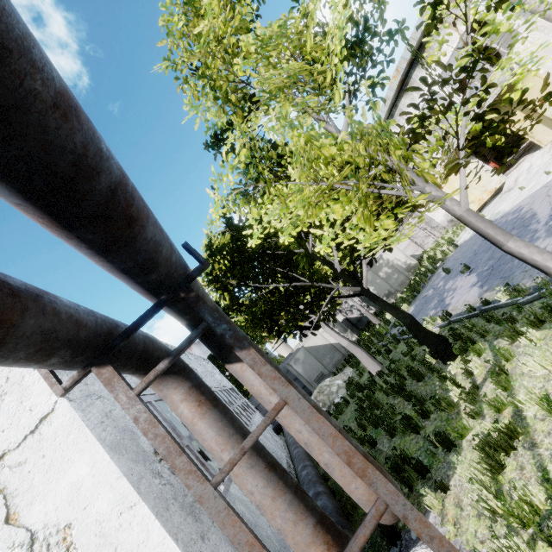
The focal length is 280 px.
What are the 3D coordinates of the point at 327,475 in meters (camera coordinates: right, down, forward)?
(1.67, 6.48, 8.96)

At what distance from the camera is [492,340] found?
277 inches

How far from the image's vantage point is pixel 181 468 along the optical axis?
2.26 meters

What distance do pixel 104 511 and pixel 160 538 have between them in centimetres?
71

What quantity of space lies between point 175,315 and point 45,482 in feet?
7.79

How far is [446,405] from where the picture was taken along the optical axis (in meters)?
6.23

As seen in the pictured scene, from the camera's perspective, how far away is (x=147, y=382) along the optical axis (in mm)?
2484

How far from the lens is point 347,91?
4.90m

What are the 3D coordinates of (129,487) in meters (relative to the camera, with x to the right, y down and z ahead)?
(-1.70, 2.46, 3.21)

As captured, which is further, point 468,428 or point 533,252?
point 468,428

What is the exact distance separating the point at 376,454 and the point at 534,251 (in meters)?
6.48

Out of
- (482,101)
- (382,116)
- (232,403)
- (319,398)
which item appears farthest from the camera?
(382,116)

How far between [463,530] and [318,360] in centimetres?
1747

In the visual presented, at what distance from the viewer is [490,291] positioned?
9.24m

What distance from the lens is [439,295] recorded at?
13789 mm

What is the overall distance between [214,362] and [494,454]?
82.0ft

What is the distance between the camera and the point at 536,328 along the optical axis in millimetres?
5914

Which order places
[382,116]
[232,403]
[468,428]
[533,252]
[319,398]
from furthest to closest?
[382,116] > [319,398] > [232,403] > [468,428] > [533,252]

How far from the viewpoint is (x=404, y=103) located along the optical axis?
20.2 metres

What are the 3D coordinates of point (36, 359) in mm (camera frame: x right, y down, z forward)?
(-1716, 597, 1979)

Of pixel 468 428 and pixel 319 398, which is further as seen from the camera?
pixel 319 398

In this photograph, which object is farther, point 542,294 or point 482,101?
point 542,294

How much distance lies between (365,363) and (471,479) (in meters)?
9.54
